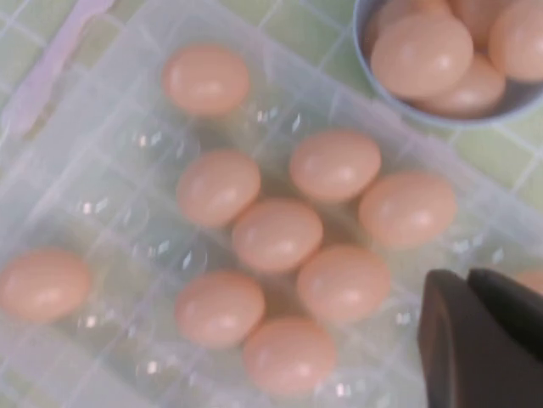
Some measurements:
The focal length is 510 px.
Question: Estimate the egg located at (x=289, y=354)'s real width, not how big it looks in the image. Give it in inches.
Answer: 1.9 in or so.

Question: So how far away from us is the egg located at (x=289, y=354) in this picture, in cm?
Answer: Around 28.0 cm.

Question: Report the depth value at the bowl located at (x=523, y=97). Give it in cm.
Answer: I'd say 27.9 cm.

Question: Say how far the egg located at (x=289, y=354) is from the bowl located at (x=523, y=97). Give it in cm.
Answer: 18.8 cm

